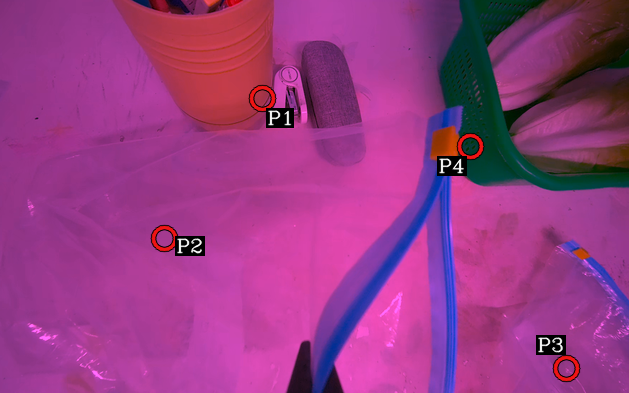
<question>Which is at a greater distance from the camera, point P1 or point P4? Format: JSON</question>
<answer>{"answer": "point P4"}</answer>
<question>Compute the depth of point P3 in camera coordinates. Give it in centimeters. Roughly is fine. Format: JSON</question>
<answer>{"answer_cm": 28}</answer>
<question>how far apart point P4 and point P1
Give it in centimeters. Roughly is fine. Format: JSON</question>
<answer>{"answer_cm": 25}</answer>
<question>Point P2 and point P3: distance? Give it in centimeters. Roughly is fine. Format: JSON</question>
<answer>{"answer_cm": 49}</answer>
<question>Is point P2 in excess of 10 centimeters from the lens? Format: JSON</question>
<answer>{"answer": true}</answer>
